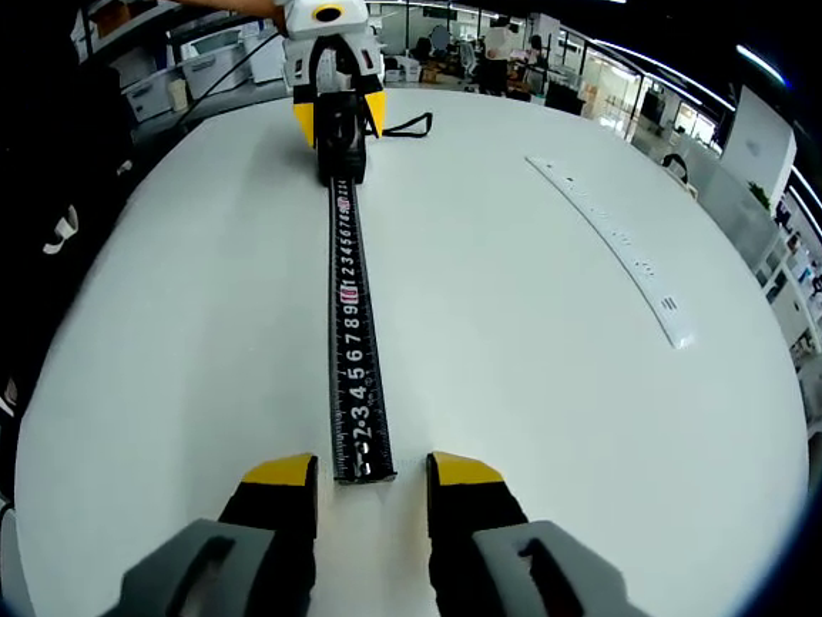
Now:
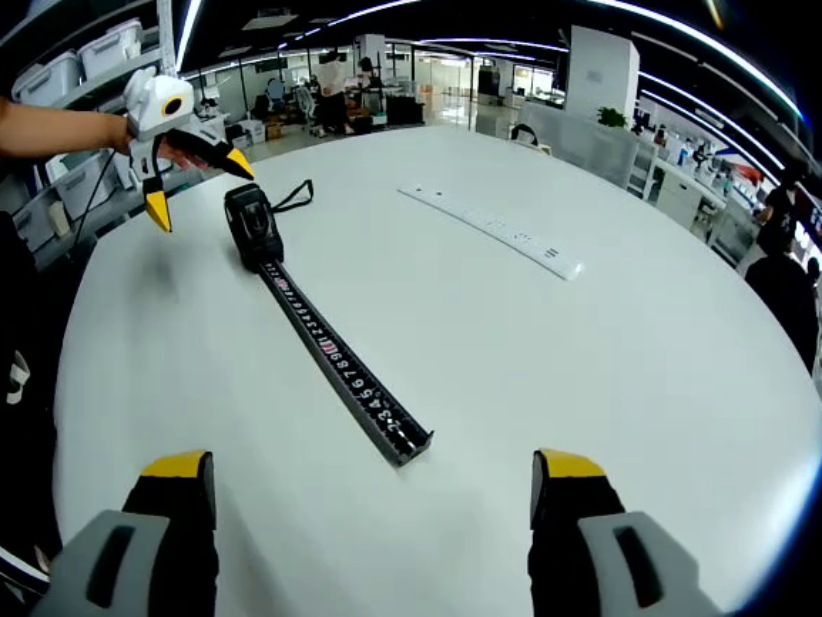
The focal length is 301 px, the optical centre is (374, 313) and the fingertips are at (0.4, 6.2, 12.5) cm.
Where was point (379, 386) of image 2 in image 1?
[375, 372]
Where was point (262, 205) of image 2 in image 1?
[353, 115]
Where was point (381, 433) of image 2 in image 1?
[339, 436]
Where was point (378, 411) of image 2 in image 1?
[356, 403]
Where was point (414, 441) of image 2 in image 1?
[373, 467]
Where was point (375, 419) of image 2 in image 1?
[344, 413]
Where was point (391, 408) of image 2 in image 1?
[372, 407]
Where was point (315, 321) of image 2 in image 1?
[354, 258]
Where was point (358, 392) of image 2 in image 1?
[346, 367]
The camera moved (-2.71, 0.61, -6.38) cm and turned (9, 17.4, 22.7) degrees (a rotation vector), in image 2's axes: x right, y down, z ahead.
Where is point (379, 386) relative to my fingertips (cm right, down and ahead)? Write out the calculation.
Match in image 1: (375, 372)
Lens distortion: small
Without the rotation = (375, 372) rotated by (-9, -17.4, -22.7) degrees = (316, 439)
Parallax in x = 316 - 379 = -63 px
Pixels from centre = 316 - 374 = -58 px
Depth = (focal length × move right - pixels from centre × move ahead) / parallax = (301 × (-2.71) - (-58) × (-6.38)) / (-63) = (-815.71 - 370.04) / (-63) = -1185.75 / (-63) = 18.8 cm
Right of the camera = (x - centre x) × depth / focal length = (379 - 374) × 18.8 / 301 = 0.3 cm
Down from the camera = (y - centre y) × depth / focal length = (386 - 313) × 18.8 / 301 = 4.6 cm
Offset = (right, down, depth) - fingertips = (0.3, 4.6, 18.8) - (0.4, 6.2, 12.5) = (-0.1, -1.6, 6.3) cm
Between the fingers? no
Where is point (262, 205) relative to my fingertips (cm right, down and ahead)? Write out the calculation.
Match in image 1: (353, 115)
Lens distortion: noticeable, but triangulation still works here
Without the rotation = (353, 115) rotated by (-9, -17.4, -22.7) degrees = (194, 201)
Parallax in x = 194 - 262 = -68 px
Pixels from centre = 194 - 374 = -180 px
Depth = (focal length × move right - pixels from centre × move ahead) / parallax = (301 × (-2.71) - (-180) × (-6.38)) / (-68) = (-815.71 - 1148.4) / (-68) = -1964.11 / (-68) = 28.9 cm
Right of the camera ≈ -11.9 cm
Down from the camera ≈ -11.4 cm
Offset = (right, down, depth) - fingertips = (-11.9, -11.4, 28.9) - (0.4, 6.2, 12.5) = (-12.3, -17.6, 16.4) cm
Between the fingers? no
